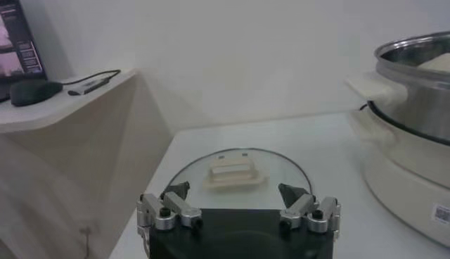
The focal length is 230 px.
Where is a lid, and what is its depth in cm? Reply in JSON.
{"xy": [233, 177], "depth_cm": 41.4}
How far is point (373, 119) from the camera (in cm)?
32.3
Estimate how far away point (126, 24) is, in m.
0.599
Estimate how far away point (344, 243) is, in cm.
31.5
